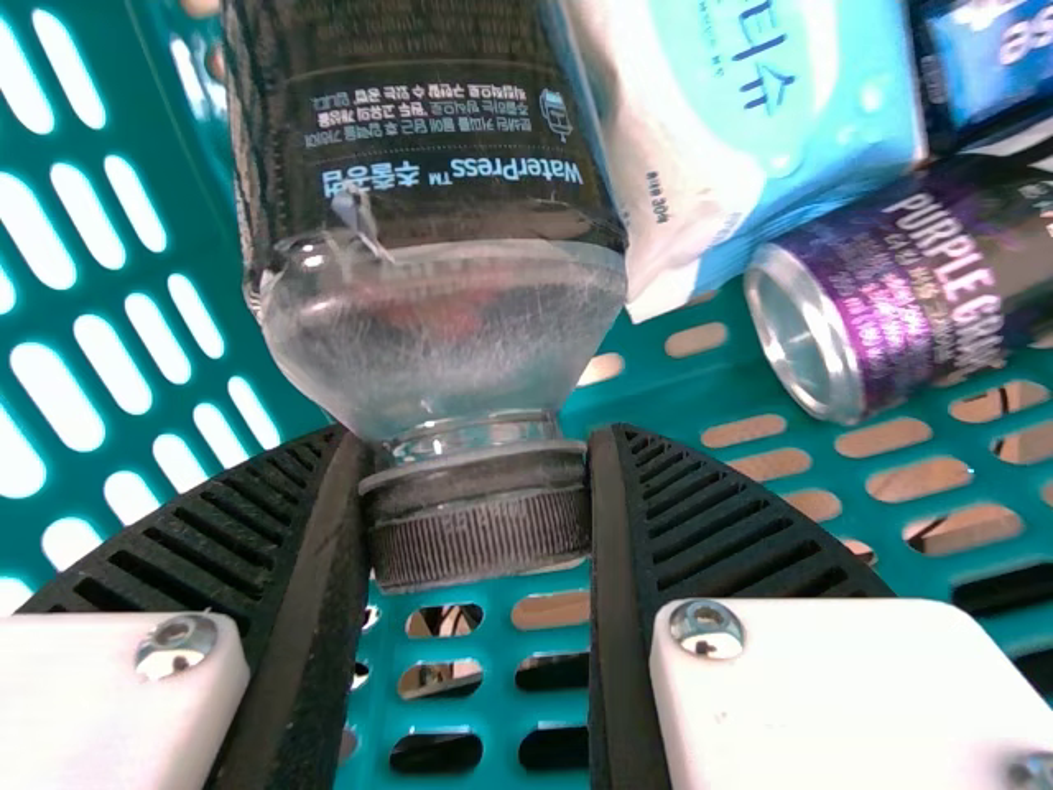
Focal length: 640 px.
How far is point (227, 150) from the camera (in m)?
0.195
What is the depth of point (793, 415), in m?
0.196
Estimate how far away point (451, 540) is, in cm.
10.4
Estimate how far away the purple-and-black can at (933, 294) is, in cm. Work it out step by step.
Actual span: about 5.3 cm
Edges: (888, 187), (967, 373)
Span in the image = sqrt((967 - 888)^2 + (373 - 187)^2) = 202 px
Depth = focal length * actual span / span in the image = 640 * 5.3 / 202 = 16.8 cm
